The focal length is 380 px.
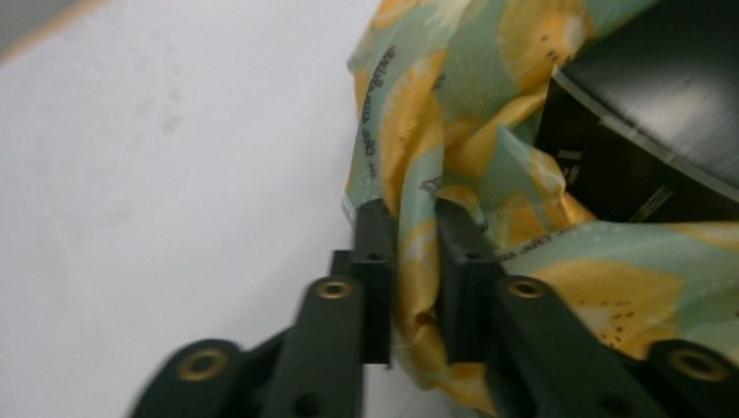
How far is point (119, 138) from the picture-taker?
0.698 ft

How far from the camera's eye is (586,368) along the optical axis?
5.0 cm

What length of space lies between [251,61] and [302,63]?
0.109ft

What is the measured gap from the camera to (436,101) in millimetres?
85

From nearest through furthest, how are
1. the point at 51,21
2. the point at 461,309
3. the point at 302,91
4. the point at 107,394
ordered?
the point at 461,309
the point at 107,394
the point at 302,91
the point at 51,21

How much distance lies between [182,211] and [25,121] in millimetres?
168

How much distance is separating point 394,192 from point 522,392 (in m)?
0.049

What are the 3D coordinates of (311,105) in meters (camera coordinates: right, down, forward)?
(-0.029, -0.051, 0.185)

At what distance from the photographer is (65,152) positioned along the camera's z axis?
0.724ft

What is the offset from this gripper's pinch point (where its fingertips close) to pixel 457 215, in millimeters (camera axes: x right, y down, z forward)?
(11, -6, -26)

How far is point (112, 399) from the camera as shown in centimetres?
14.2

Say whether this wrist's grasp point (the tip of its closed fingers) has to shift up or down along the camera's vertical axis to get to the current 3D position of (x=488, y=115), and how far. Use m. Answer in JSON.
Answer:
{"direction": "up", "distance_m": 0.029}

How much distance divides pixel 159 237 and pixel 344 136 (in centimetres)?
9.6

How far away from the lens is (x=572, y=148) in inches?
3.29

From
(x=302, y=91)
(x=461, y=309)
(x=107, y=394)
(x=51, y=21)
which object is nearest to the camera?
(x=461, y=309)

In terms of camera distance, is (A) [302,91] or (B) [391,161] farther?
(A) [302,91]

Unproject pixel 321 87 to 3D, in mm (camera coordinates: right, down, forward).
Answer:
(-24, -60, 188)

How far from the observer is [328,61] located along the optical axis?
0.195m

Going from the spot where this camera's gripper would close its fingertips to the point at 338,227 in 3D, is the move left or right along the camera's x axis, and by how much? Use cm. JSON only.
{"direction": "left", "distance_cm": 2.2}

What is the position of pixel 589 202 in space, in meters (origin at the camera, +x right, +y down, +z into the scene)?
(0.051, -0.001, 0.087)

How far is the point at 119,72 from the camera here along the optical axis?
244 millimetres

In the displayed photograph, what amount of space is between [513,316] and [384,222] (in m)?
0.038

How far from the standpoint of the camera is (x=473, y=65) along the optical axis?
0.270 ft

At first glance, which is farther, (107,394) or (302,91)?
(302,91)

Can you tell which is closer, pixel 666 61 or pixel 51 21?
pixel 666 61

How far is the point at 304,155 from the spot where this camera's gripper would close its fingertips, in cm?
7.7

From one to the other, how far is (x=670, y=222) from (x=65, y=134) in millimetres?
295
